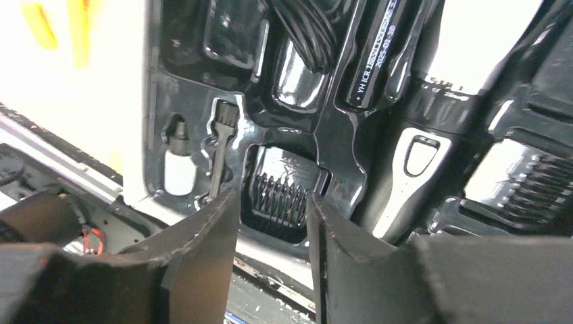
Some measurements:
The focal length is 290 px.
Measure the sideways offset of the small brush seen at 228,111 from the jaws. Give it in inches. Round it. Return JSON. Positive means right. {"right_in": -1}
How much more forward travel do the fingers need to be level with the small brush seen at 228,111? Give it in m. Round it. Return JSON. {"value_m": 0.05}
